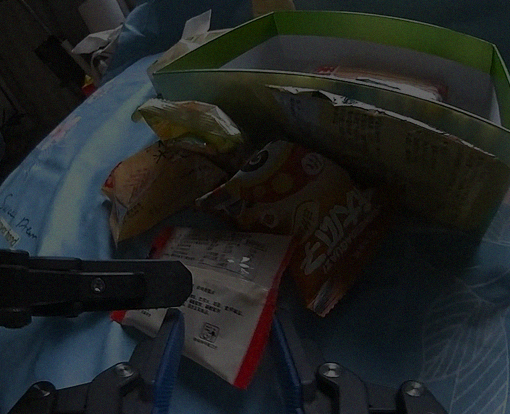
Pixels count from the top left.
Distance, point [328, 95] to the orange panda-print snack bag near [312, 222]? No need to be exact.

6 centimeters

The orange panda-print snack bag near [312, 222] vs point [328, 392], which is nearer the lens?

point [328, 392]

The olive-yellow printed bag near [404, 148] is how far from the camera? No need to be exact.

10 centimeters

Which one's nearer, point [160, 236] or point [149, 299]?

point [149, 299]

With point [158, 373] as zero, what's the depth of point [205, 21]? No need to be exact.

28 centimeters

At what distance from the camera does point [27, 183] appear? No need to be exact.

31 centimeters

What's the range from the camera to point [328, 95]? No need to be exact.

12 centimeters

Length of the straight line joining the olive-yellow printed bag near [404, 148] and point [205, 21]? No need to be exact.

37 centimeters

